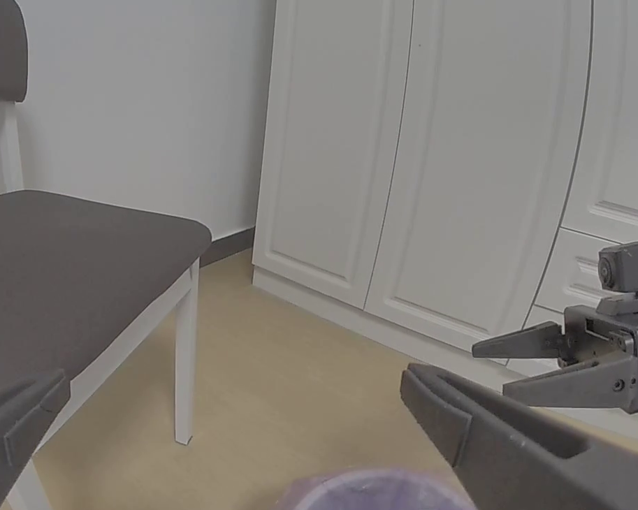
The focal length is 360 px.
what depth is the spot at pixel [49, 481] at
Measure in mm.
The distance between the lens and the spot at pixel [49, 481] is 450 millimetres.
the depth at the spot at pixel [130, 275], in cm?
The spot at pixel [130, 275] is at a depth of 31.1 centimetres.
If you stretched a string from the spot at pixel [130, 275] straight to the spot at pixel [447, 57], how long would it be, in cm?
As the crow flies, the spot at pixel [130, 275] to the spot at pixel [447, 57] is 79.0 centimetres.
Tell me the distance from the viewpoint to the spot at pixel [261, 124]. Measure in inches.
The spot at pixel [261, 124] appears at a camera distance of 51.3 inches.
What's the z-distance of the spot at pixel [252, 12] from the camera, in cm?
The spot at pixel [252, 12] appears at a camera distance of 105.3 centimetres.
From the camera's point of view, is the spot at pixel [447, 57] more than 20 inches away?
yep
